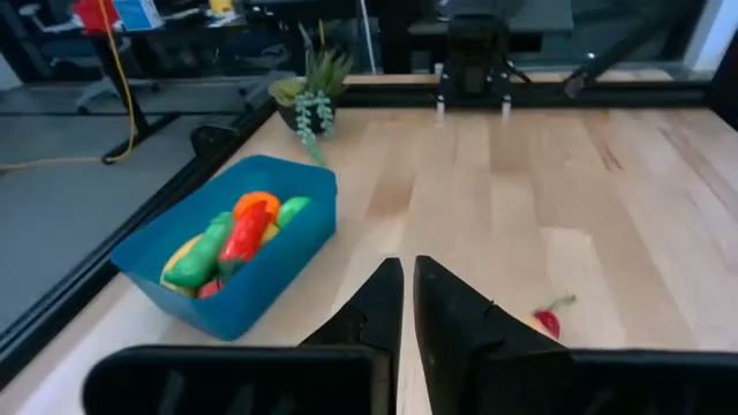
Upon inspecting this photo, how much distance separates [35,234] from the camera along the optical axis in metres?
1.839

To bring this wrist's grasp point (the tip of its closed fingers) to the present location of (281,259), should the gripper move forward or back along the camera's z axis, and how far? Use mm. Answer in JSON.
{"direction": "forward", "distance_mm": 219}

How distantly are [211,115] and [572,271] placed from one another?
9.929 ft

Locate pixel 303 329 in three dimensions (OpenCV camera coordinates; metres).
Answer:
(-0.058, 0.099, 0.315)

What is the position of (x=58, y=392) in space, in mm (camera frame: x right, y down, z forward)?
(-243, 140, 285)

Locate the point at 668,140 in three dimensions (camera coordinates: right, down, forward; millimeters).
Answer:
(403, -97, 504)

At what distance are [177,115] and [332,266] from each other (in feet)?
10.182

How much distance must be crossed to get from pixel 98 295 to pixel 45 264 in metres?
1.757

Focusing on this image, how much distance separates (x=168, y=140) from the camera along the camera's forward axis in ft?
8.545

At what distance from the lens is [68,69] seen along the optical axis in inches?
134.24

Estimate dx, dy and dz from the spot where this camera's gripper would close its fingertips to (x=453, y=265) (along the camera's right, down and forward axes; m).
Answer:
(0.068, 0.033, 0.248)

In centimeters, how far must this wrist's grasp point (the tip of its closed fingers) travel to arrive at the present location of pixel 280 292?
26.0

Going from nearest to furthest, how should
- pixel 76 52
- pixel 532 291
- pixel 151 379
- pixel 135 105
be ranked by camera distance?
1. pixel 151 379
2. pixel 532 291
3. pixel 135 105
4. pixel 76 52

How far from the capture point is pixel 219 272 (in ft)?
1.078

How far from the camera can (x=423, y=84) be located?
68.4 cm

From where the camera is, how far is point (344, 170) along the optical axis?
1.688ft

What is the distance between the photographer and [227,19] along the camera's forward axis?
185.9cm

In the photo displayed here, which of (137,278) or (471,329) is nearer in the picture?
(471,329)

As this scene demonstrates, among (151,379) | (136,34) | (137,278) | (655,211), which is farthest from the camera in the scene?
(136,34)

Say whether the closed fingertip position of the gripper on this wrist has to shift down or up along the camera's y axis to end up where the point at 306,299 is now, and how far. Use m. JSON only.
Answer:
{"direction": "down", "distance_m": 0.061}

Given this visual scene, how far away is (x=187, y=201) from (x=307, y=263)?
0.134m

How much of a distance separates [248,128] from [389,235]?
0.358m

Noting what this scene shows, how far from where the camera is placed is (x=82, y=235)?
70.69 inches

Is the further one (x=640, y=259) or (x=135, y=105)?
(x=135, y=105)

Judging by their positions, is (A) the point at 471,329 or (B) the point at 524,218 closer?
(A) the point at 471,329

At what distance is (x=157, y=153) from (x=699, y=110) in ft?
8.862

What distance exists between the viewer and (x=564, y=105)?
0.604 m
